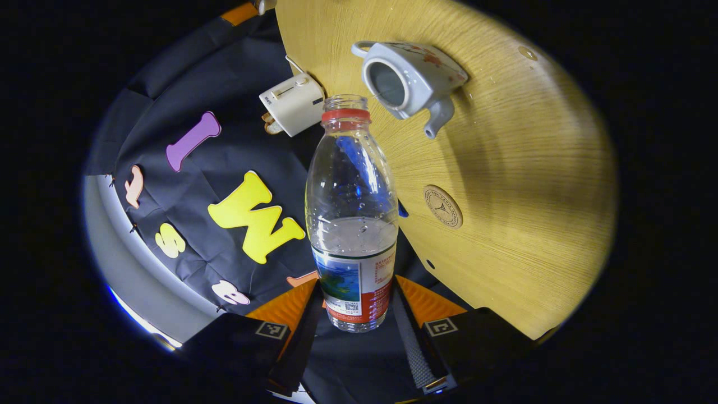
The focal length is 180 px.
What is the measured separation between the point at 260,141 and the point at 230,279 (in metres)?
0.748

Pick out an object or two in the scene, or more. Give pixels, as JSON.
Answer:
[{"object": "teapot", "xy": [410, 78]}, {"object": "water bottle", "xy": [352, 214]}, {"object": "worktop", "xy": [521, 185]}, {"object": "coaster", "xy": [442, 206]}]

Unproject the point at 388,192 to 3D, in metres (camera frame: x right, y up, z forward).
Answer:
(0.017, 0.009, 0.098)

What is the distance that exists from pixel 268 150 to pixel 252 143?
0.255ft

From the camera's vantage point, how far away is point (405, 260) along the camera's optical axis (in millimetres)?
761

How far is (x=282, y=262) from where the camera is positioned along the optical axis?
669 mm

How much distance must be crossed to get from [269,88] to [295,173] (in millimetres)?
402

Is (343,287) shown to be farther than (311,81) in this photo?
No

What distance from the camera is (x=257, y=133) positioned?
20.27 inches

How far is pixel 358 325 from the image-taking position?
0.113 m

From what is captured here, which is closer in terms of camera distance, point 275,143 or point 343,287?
point 343,287

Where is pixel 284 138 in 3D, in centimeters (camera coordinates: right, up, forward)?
(-25.0, 26.2, 53.4)

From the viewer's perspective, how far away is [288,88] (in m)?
0.302

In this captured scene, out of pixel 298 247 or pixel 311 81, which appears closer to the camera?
pixel 311 81

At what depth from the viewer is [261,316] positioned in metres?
0.072

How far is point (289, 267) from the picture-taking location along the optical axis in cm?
67.9

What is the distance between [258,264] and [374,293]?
0.740 metres

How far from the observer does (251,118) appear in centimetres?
49.9
